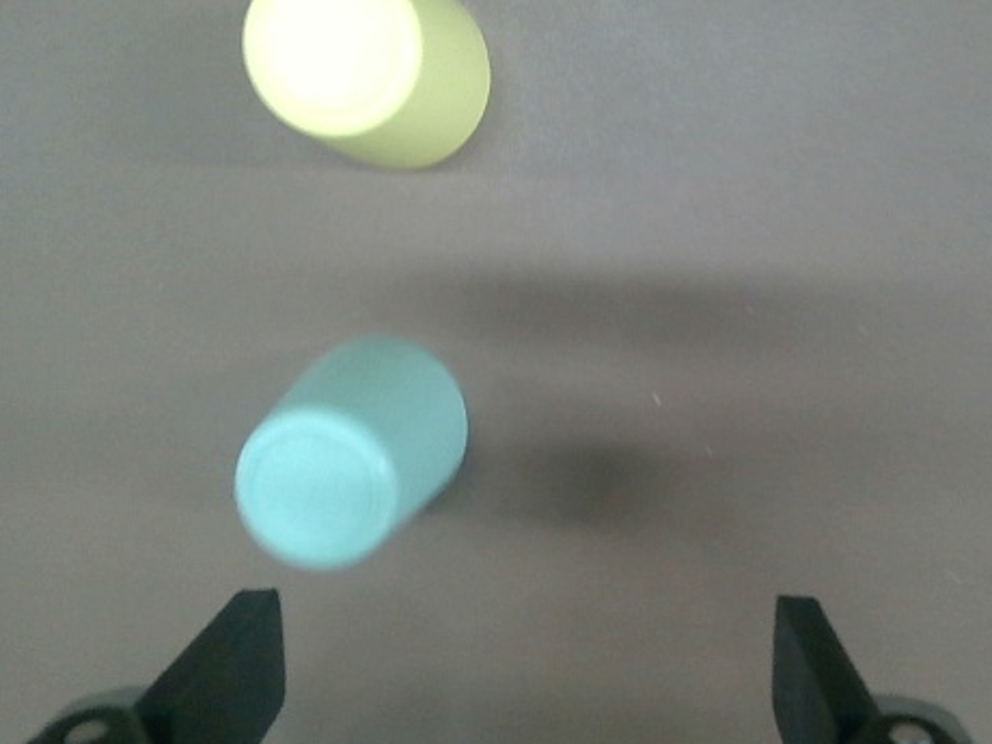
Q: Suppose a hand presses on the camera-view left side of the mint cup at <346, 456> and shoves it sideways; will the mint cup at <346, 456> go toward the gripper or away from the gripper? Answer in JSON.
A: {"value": "toward the gripper"}
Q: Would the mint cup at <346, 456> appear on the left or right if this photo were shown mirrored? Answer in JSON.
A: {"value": "right"}
